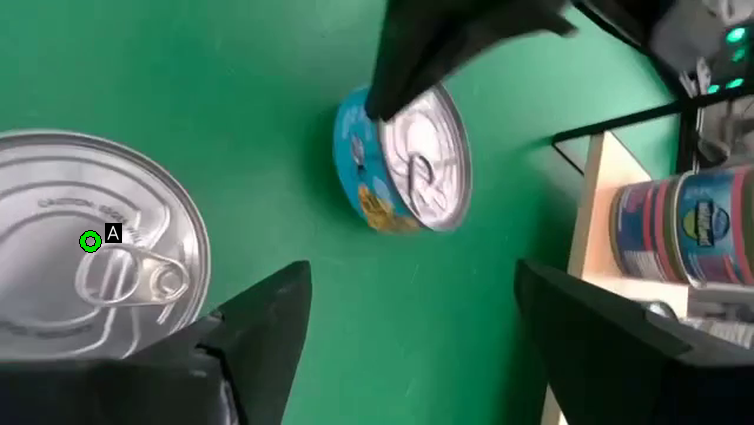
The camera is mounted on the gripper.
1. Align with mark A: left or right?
From what I can see, left.
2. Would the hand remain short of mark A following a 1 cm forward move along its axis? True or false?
True.
